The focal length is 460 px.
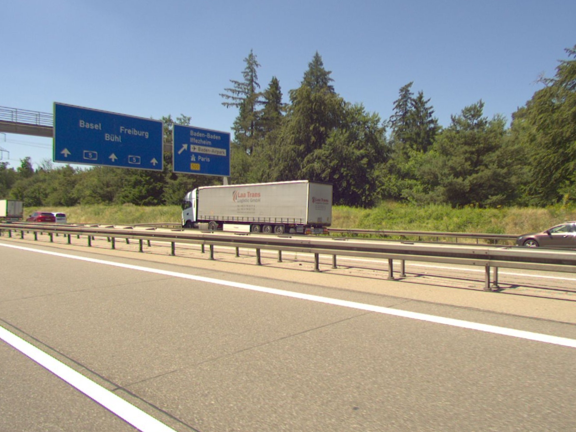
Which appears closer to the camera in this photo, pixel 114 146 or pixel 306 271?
pixel 306 271

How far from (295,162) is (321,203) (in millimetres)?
28775

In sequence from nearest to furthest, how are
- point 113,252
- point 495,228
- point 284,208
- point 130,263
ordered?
point 130,263 < point 113,252 < point 495,228 < point 284,208

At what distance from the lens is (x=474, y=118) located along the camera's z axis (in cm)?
3836

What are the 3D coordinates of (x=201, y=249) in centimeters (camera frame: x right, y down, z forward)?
(-290, 110, 1557)

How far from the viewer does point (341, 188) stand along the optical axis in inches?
1218

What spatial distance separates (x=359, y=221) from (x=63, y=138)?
2417 centimetres

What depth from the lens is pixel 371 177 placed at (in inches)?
2193

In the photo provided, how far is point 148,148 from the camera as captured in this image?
41.0 meters

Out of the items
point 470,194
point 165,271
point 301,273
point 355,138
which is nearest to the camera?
point 301,273

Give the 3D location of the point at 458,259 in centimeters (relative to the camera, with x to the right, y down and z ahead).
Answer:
(304, 76, 805)

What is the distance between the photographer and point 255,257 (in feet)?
47.4

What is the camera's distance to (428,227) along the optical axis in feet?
103

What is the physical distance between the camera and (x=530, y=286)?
8352 mm

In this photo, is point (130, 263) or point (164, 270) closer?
point (164, 270)

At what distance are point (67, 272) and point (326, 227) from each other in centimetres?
2098

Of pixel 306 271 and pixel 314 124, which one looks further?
pixel 314 124

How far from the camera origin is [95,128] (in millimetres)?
37727

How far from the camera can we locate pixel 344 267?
37.7 feet

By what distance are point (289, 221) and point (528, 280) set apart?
937 inches

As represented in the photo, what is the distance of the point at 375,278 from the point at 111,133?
34.4m

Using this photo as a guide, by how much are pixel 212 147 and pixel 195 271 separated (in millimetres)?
36429

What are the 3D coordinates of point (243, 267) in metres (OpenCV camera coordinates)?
(-1.11, 1.25, 11.61)
